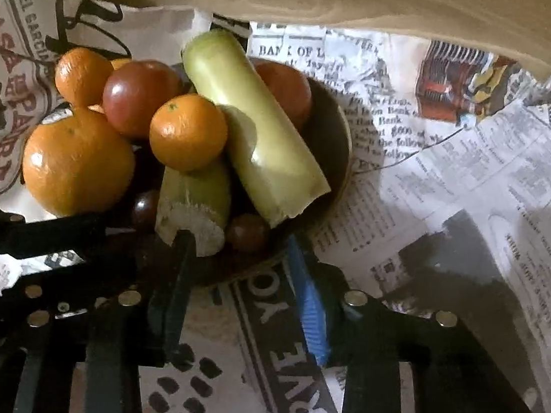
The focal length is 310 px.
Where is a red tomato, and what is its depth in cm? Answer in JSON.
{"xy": [138, 99], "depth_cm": 14.7}
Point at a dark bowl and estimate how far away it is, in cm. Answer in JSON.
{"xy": [330, 134], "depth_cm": 18.3}
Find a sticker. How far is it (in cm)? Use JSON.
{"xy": [58, 116], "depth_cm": 14.7}
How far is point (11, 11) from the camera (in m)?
0.202
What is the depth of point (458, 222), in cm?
14.1
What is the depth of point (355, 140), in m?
0.202
